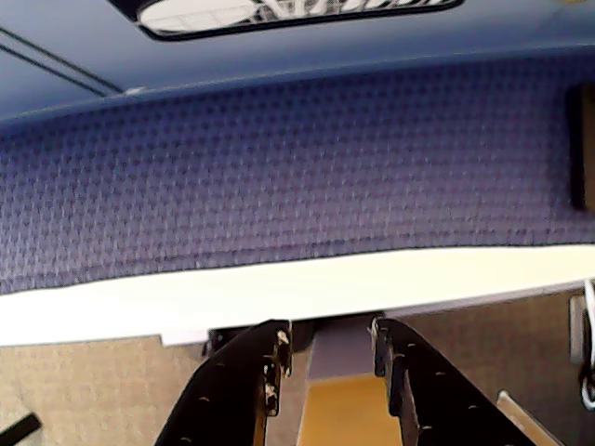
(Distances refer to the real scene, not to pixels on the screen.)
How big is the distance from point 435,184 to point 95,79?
200mm

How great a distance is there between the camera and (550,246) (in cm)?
35.8

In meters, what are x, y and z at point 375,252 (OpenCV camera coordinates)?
(0.033, 0.019, 0.362)

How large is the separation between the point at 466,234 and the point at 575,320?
0.365 meters

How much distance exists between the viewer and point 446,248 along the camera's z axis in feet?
1.182

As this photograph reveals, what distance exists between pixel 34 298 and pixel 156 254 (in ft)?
0.336

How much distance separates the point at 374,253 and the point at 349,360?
0.121 m

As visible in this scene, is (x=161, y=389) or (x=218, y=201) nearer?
(x=218, y=201)

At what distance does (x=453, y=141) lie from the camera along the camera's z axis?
353 mm

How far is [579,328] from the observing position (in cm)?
65.0

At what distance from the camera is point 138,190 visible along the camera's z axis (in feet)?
1.208

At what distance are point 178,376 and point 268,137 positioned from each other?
18.38 inches

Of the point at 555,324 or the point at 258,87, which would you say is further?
the point at 555,324

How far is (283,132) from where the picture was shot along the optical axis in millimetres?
359

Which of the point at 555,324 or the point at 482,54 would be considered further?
the point at 555,324

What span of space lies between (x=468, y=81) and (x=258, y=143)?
0.128m

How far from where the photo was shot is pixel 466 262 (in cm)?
38.5

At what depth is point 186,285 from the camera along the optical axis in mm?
397

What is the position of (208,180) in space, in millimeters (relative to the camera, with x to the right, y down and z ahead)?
(-66, -23, 364)

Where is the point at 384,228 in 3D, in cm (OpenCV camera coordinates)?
(3.8, 0.5, 36.0)

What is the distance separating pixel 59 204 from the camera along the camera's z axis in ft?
1.227
